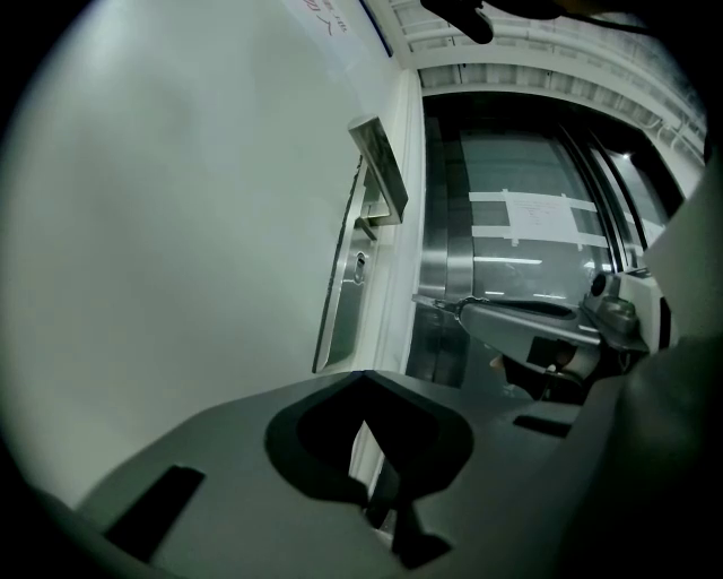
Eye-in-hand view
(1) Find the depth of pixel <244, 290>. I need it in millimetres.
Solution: Around 103 millimetres
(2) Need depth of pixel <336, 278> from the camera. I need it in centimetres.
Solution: Around 18.7 centimetres
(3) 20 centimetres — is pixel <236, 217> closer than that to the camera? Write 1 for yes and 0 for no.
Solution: 1
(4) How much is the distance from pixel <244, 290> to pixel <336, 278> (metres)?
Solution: Around 0.100 metres
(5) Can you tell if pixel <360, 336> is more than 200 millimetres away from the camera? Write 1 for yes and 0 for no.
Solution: 1
